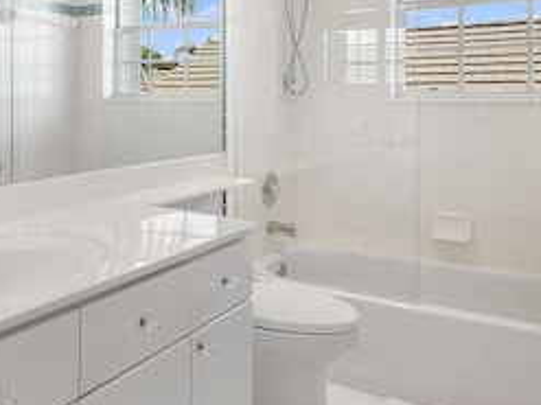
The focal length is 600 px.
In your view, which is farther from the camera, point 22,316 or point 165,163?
point 165,163

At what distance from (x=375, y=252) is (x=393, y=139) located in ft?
1.86

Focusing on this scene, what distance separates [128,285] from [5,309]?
0.32 metres

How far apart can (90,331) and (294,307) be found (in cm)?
109

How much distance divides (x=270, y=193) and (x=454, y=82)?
106 centimetres

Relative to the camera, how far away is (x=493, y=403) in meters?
2.49

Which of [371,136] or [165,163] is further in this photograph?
[371,136]

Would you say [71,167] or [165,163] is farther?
[165,163]

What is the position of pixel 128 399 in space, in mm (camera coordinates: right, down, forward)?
(-300, 395, 1268)

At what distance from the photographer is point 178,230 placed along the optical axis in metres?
1.58

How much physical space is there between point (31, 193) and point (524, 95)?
2316 millimetres

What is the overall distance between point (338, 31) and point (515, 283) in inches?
55.3

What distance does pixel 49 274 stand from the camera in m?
1.34

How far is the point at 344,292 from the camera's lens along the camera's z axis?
9.12 ft

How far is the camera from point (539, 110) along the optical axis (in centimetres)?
295

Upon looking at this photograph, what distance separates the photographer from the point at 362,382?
2711mm

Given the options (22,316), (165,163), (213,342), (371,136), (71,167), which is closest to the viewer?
(22,316)

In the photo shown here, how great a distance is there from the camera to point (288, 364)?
2.10m

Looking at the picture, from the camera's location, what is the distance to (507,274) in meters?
3.04

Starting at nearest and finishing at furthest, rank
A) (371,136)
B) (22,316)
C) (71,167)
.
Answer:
(22,316) < (71,167) < (371,136)

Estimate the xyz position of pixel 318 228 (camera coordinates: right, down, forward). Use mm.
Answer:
(218, 112, 3147)

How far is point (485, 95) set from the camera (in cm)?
301

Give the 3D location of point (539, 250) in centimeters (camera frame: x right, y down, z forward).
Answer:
(119, 19, 302)
